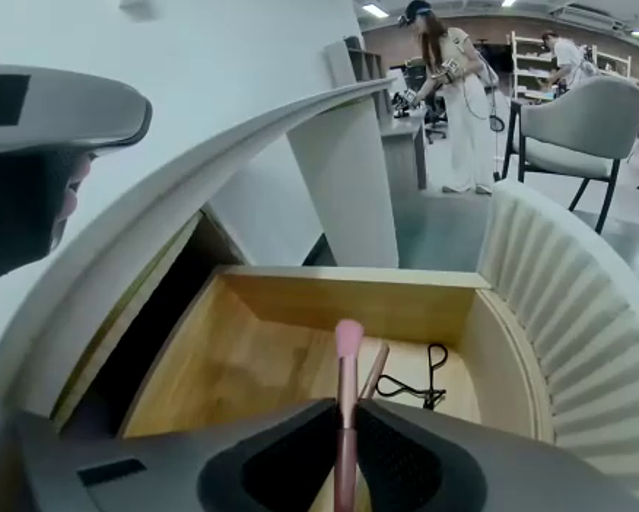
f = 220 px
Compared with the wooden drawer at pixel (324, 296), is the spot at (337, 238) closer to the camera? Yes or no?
No

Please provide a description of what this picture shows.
A gripper holds a makeup brush with pink bristles above an open wooden drawer containing an eyelash curler and another slender item, while two people stand in the room beyond.

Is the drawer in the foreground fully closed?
No, it is open.

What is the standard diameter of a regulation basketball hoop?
18 inches (about 46 cm).

